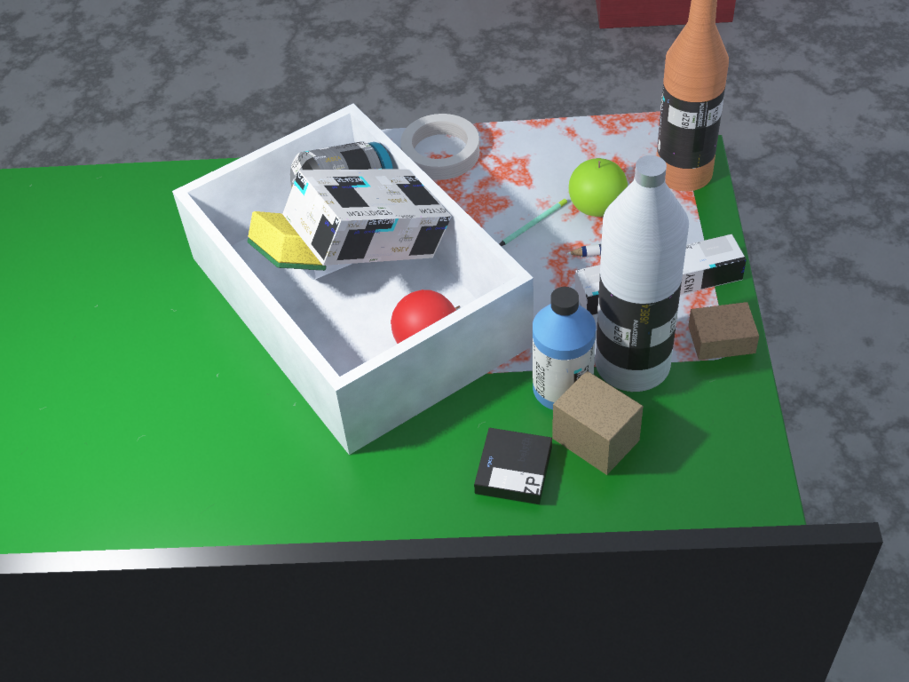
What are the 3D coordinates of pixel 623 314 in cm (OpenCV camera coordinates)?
(18.1, -2.8, 134.4)

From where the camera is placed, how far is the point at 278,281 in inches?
62.06

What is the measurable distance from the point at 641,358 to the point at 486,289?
0.215 m

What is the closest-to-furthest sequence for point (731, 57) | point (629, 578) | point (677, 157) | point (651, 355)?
point (629, 578), point (651, 355), point (677, 157), point (731, 57)

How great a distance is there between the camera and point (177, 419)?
1.452 metres

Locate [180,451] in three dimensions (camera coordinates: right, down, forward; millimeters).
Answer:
(-311, 126, 1423)

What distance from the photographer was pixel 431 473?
1386 mm

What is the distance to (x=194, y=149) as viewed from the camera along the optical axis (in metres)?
2.759

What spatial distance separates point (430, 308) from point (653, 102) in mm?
1512

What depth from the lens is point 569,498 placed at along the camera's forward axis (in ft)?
4.450

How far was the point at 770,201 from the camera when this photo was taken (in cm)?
256.5

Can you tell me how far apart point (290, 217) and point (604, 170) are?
1.340 feet

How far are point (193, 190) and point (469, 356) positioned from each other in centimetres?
40.1

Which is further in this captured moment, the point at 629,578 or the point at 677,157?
the point at 677,157

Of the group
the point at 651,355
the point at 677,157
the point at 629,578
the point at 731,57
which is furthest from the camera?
the point at 731,57

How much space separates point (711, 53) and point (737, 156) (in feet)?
3.951

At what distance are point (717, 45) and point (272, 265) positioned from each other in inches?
24.05

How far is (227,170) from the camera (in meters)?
1.539

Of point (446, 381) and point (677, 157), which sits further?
point (677, 157)

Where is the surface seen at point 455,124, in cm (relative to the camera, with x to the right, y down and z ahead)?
(0.2, -29.6, 171.6)

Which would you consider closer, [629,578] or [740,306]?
[629,578]

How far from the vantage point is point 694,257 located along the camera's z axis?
4.975 feet

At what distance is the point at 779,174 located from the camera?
8.573 ft
